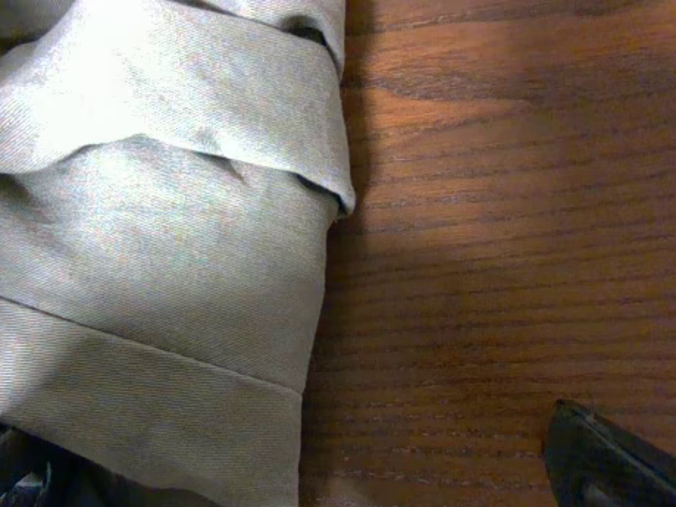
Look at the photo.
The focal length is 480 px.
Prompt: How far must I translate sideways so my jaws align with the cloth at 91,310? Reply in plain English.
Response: I'd say 4cm left.

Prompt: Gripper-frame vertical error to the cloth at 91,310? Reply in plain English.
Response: Just 3cm up.

